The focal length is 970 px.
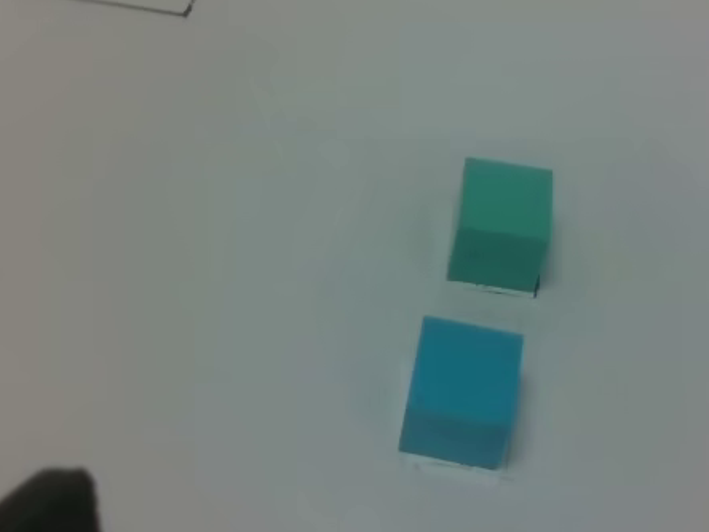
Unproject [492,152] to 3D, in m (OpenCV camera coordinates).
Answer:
(0.071, -0.058, 0.493)

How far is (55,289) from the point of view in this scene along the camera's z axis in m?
0.422

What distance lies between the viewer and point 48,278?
42.5 centimetres

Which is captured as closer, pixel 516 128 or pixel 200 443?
pixel 200 443

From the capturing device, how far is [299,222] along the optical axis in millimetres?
455

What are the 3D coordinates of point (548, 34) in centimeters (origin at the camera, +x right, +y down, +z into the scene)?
(11.2, -13.4, 55.7)

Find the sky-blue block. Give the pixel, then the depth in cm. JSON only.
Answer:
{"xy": [463, 387], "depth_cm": 35.9}

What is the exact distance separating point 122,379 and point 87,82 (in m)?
0.180

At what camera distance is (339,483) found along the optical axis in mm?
374

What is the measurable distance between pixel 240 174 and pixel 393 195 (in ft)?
0.244

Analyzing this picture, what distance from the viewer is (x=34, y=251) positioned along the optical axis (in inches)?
17.05

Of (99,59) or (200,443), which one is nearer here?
(200,443)

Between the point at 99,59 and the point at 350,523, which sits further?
the point at 99,59

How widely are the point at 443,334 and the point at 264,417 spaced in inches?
3.14

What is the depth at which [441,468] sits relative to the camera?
1.245ft

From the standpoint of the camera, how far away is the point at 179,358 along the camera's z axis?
1.326ft

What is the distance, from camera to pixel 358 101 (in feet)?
1.673

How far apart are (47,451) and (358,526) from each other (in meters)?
0.120
